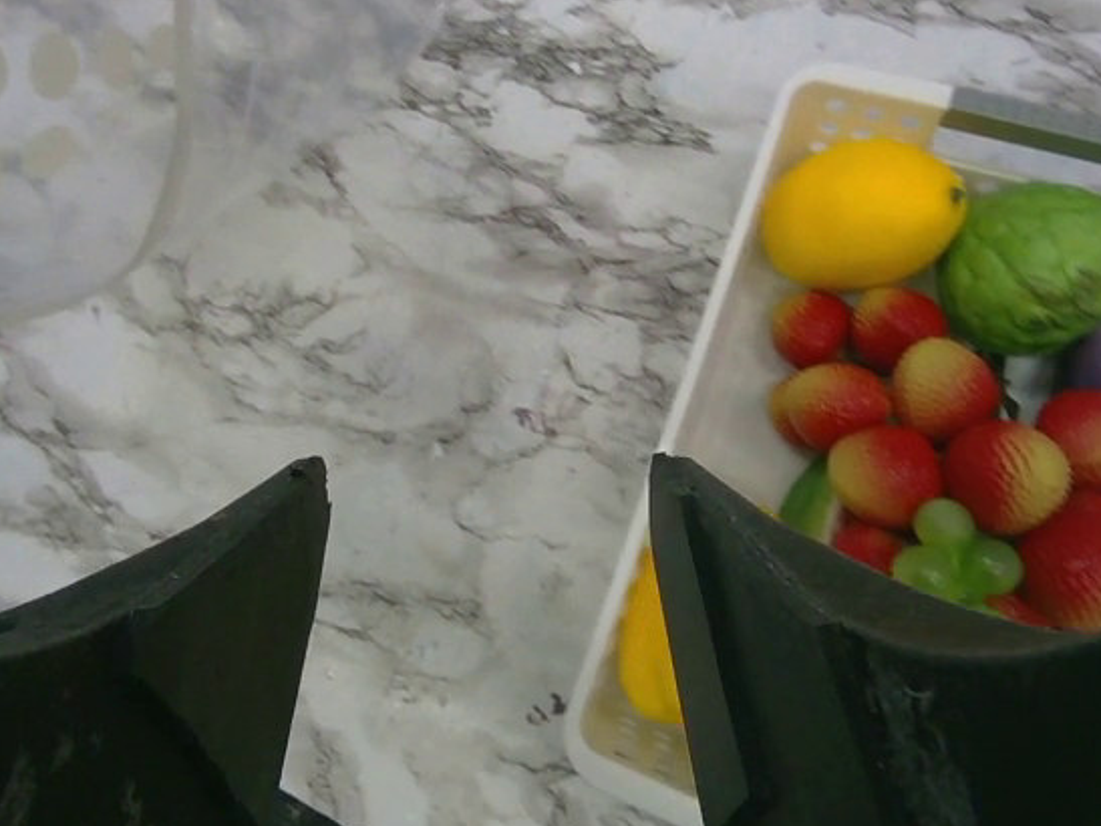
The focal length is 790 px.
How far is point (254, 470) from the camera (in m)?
0.410
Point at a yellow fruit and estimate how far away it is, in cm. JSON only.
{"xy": [866, 212], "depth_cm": 31.4}
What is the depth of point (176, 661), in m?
0.082
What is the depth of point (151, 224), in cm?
45.5
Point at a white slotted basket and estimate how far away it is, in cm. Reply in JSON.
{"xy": [628, 756], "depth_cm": 28.2}
